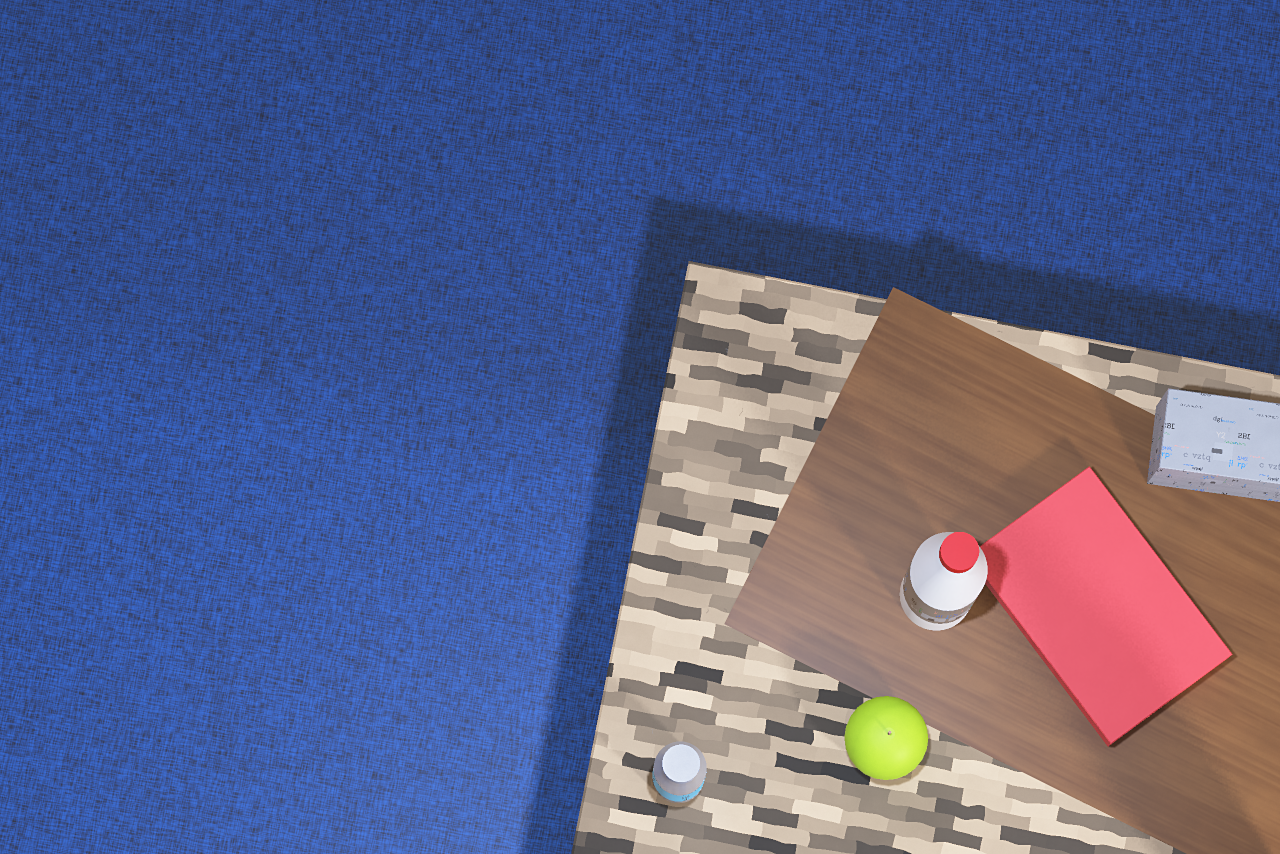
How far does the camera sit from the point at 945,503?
3.624 meters

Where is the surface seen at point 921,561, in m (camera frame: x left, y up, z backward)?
(-0.223, -0.106, -3.459)

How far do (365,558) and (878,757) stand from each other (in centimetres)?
87.8

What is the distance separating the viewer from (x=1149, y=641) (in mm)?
3584

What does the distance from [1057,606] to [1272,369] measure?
0.800 m

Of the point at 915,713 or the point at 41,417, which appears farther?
the point at 41,417

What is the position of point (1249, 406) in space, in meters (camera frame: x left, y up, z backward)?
(-0.497, 0.017, -3.563)

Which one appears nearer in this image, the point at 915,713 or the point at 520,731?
the point at 915,713

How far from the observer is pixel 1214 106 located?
4358mm

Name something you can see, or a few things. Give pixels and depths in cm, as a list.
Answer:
- bottle (679, 772): 347.4 cm

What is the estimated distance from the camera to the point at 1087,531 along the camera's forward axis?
3600mm

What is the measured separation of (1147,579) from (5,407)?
1256 millimetres

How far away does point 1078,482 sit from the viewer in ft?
11.836

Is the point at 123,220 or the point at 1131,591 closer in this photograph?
the point at 1131,591

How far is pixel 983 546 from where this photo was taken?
3.597 m

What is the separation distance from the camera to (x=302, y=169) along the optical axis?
14.215ft

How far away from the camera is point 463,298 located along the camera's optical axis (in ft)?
14.144

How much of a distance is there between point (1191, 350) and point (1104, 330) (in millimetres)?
88
